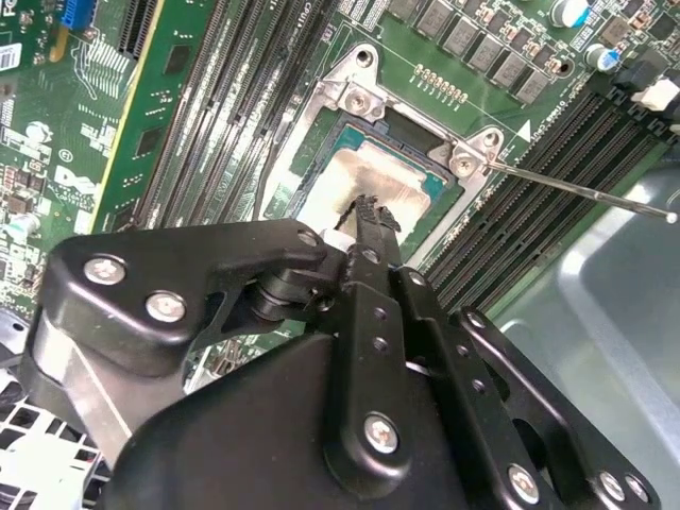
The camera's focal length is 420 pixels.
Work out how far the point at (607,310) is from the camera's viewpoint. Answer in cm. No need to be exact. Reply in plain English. From the viewpoint of this photo, the point at (607,310) is 16 cm away.
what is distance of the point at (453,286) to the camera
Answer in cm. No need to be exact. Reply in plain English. The point at (453,286) has a depth from the camera of 19 cm.
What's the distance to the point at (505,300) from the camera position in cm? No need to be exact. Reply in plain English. The camera is separated from the point at (505,300) by 20 cm.
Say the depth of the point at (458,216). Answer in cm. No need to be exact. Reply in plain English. The z-distance from the camera to the point at (458,216) is 18 cm.
